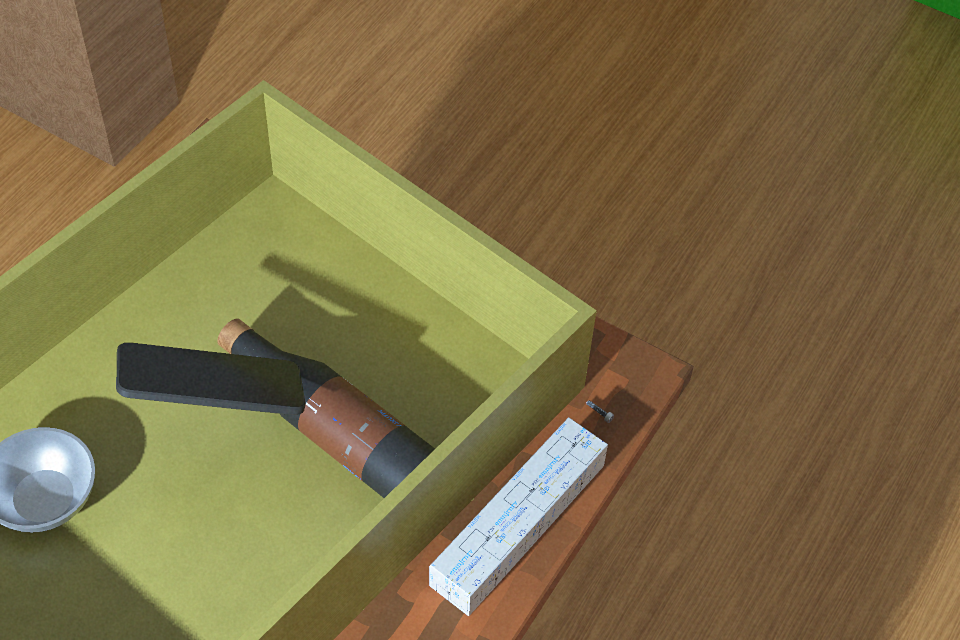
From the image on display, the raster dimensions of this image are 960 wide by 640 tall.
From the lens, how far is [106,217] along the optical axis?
4.498 ft

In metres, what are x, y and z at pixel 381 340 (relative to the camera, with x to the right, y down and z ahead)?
(-0.091, 0.019, 1.436)

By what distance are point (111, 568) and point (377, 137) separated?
5.029 ft

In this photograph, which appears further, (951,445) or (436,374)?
(951,445)

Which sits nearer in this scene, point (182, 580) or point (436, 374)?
point (182, 580)

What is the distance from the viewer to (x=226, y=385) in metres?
1.283

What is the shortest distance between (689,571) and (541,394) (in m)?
1.006

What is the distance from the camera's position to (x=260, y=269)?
147.9 centimetres

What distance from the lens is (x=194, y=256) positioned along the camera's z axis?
1486 millimetres

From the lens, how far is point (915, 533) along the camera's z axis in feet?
7.558

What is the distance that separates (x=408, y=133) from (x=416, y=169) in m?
0.085

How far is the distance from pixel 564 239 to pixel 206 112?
2.240ft

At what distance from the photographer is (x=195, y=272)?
1.475 metres

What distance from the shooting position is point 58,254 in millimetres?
1347

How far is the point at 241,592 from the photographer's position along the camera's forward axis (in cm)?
128.4

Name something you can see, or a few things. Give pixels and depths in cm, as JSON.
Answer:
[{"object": "phone", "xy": [209, 379], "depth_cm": 128.4}, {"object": "bowl", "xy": [43, 478], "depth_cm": 133.6}]

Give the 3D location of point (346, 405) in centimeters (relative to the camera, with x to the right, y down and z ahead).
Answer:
(-11.4, 7.3, 132.2)

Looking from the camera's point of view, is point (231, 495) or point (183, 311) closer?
point (231, 495)
